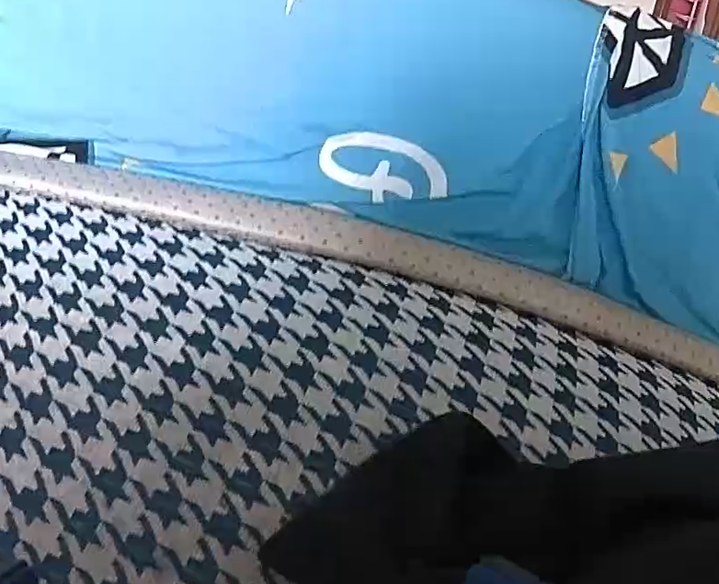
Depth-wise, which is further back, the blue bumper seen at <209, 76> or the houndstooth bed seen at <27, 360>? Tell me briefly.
Farther: the blue bumper
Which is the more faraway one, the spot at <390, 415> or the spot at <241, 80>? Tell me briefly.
The spot at <241, 80> is farther.
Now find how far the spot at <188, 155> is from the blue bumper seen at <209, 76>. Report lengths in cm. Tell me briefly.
The distance is about 5.3 centimeters.
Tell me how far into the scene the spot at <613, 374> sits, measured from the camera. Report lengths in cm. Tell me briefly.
35.5 centimeters.
